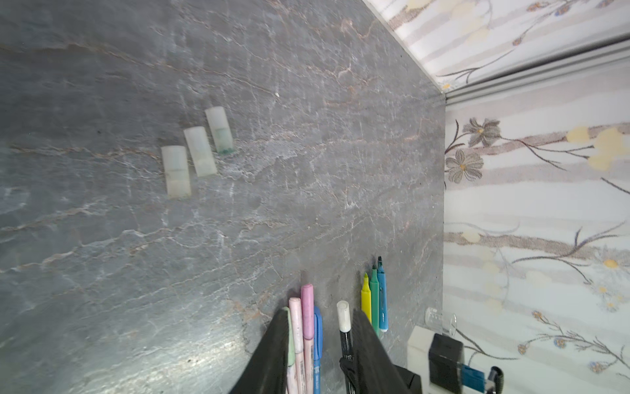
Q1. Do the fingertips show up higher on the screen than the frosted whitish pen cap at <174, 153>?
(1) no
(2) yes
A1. (1)

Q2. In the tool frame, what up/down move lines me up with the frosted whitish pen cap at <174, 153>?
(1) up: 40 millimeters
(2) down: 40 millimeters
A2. (1)

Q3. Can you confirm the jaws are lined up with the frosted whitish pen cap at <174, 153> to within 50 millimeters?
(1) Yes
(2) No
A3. (2)

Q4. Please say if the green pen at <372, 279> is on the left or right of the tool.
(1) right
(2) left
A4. (1)

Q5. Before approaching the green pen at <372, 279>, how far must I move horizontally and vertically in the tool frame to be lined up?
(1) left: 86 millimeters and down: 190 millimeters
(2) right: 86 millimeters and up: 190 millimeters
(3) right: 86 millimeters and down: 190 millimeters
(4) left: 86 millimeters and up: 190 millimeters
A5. (3)

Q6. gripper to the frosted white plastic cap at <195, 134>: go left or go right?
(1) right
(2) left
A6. (2)

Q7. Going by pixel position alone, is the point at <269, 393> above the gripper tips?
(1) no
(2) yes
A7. (1)

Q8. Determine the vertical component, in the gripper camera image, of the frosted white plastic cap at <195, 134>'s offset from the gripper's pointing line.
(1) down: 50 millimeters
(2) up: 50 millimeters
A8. (2)

